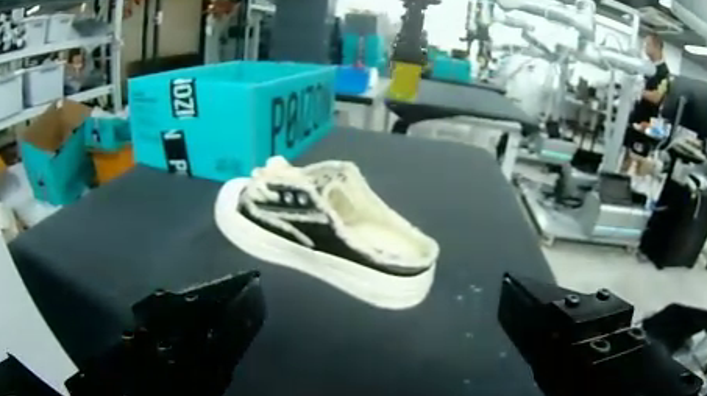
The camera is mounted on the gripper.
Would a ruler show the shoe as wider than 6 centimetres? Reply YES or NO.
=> YES
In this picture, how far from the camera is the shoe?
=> Estimated at 28.1 centimetres.
